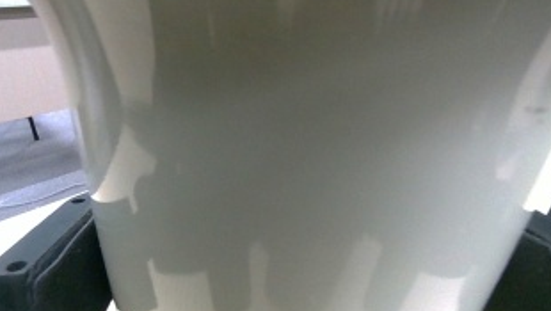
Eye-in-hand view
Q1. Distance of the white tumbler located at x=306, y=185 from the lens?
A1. 4.7 cm.

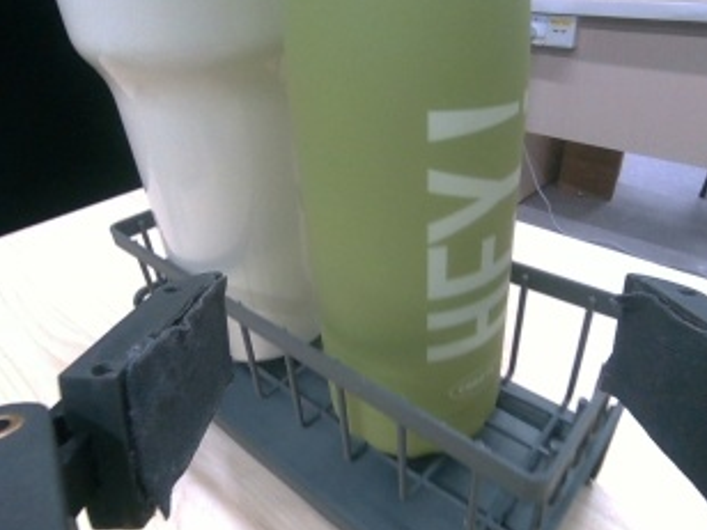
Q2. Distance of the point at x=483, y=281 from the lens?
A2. 14.9 cm.

